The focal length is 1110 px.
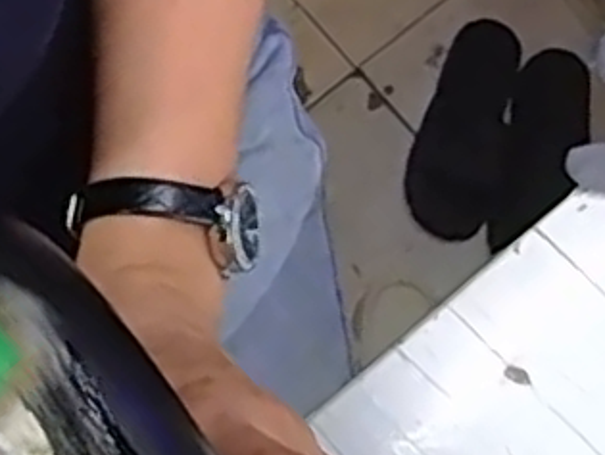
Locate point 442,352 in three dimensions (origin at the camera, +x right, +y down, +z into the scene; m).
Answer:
(0.052, 0.047, 0.412)

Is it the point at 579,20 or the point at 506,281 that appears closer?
the point at 506,281

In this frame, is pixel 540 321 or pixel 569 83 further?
pixel 569 83

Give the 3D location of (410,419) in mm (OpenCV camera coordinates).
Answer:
(40, 71, 408)

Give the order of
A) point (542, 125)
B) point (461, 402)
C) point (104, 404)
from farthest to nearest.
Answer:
1. point (542, 125)
2. point (461, 402)
3. point (104, 404)

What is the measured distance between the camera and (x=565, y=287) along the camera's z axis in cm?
41.4

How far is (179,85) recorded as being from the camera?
13.64 inches

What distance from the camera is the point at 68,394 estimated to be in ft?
0.699

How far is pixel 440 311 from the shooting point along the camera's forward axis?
41.7 cm

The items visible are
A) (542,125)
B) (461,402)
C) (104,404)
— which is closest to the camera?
(104,404)

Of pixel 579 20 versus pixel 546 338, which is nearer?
pixel 546 338

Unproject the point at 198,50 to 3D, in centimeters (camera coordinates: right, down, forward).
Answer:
(-3.2, -5.5, 34.9)

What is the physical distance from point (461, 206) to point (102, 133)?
911mm

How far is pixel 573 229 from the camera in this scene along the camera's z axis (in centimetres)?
42.0

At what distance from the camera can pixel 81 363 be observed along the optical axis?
21.4 cm

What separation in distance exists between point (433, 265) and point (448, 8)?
12.04 inches

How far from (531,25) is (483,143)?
0.515 feet

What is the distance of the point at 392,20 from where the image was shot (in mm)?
1285

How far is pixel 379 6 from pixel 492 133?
0.207m

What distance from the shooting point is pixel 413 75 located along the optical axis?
127.3cm

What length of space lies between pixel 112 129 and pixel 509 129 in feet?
3.013

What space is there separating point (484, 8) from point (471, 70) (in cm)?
8.6

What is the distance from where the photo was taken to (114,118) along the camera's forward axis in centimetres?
34.4
